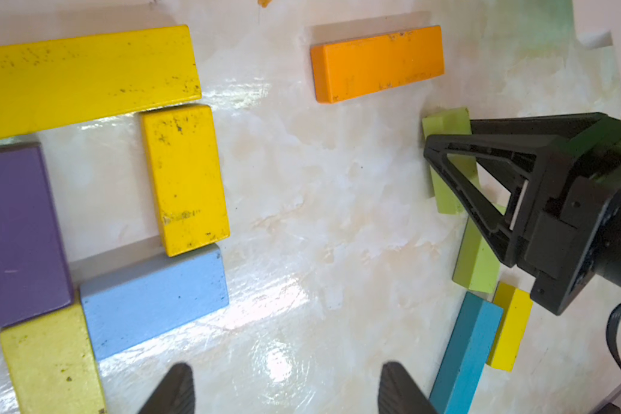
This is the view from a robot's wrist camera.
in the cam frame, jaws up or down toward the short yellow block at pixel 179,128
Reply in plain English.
Up, in its own frame.
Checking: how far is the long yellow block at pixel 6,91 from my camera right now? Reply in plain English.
Estimated at 142 millimetres.
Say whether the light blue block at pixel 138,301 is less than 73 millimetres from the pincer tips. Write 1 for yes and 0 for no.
0
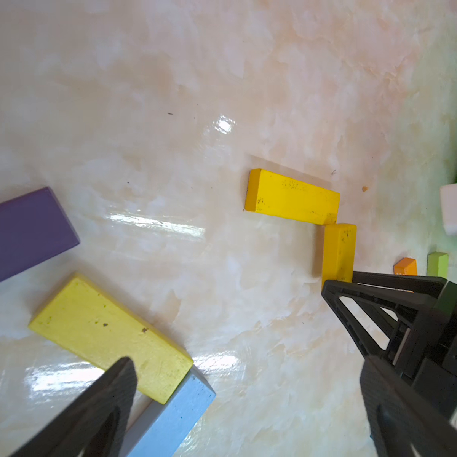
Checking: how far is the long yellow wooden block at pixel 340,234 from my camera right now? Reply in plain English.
Estimated at 219 millimetres.
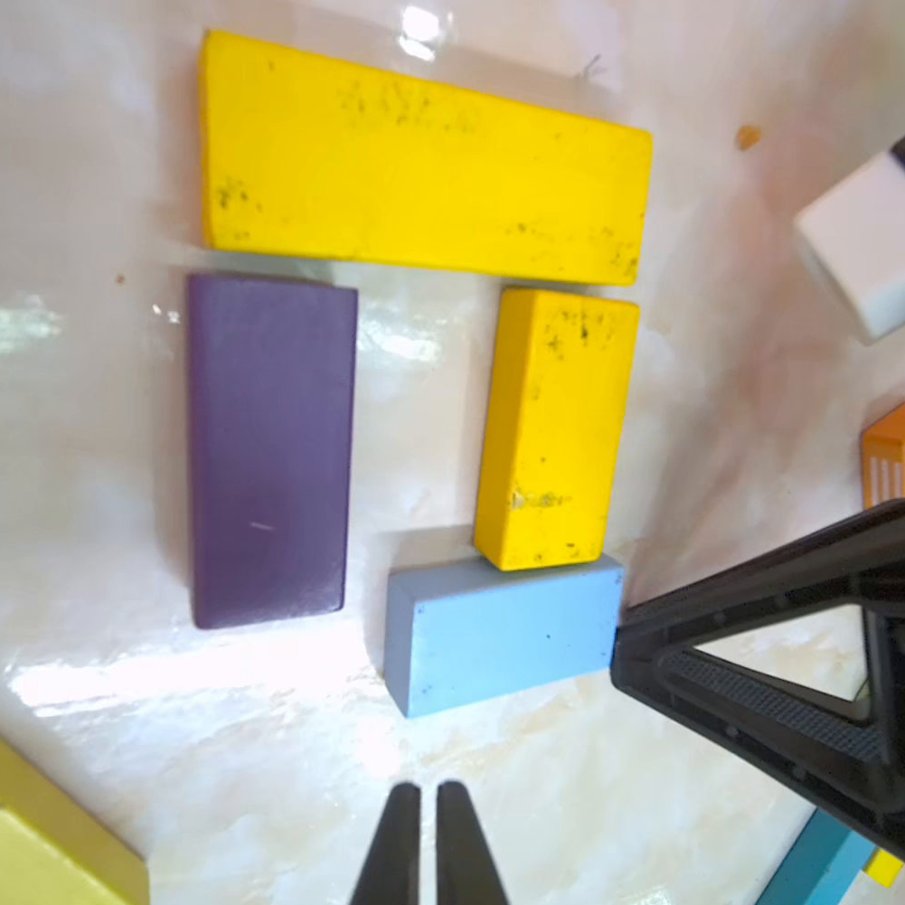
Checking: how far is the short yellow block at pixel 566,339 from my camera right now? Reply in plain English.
Estimated at 132 millimetres.
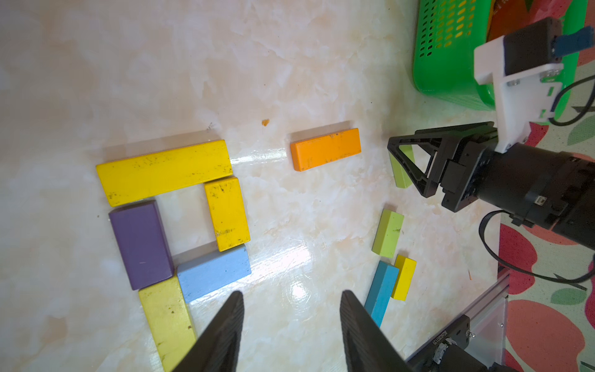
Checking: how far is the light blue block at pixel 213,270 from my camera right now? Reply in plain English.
Estimated at 187 millimetres.
